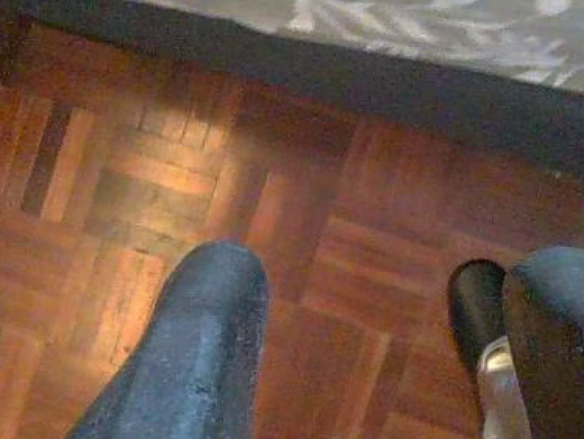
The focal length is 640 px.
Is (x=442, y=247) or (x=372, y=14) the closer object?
(x=372, y=14)

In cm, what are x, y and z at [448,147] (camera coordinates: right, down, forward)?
(16.8, -7.8, 68.3)

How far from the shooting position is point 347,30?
38.0 cm

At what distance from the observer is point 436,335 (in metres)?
0.680

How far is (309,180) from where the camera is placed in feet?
2.323

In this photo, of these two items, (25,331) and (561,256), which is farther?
(25,331)

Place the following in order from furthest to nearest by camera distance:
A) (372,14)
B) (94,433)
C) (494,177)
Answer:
1. (494,177)
2. (372,14)
3. (94,433)

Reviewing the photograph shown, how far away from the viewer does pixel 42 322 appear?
29.60 inches

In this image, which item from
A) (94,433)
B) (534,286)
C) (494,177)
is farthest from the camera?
(494,177)

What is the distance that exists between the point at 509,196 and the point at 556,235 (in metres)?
0.065

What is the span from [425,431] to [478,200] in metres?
0.259

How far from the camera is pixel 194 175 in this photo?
0.729 m

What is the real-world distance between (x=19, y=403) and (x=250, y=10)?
0.574 meters

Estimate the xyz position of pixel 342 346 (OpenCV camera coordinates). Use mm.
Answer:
(55, 141, 700)

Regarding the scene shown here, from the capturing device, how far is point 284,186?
2.338 feet

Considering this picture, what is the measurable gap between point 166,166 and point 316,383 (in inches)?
11.70

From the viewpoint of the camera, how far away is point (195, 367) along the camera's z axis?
2.63 inches

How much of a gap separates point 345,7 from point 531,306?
0.295 meters

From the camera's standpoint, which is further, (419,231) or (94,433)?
(419,231)

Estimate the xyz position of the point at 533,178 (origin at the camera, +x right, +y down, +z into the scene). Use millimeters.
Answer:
(257, -44, 668)

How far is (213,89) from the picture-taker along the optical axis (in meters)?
0.728

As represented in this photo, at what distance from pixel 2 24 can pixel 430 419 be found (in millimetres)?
666

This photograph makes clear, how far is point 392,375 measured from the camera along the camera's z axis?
0.689m
